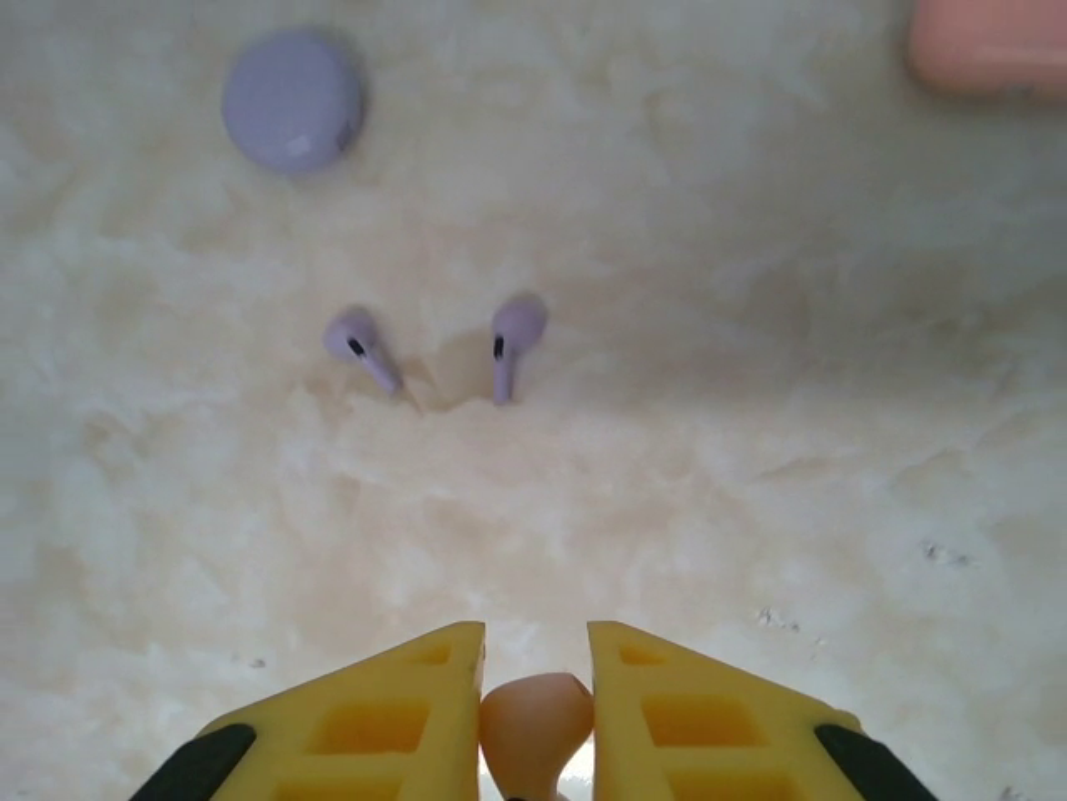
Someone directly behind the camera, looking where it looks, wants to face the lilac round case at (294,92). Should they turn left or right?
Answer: left
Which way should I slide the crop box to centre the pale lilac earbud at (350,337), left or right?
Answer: left
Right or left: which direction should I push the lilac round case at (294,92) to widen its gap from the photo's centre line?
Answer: left
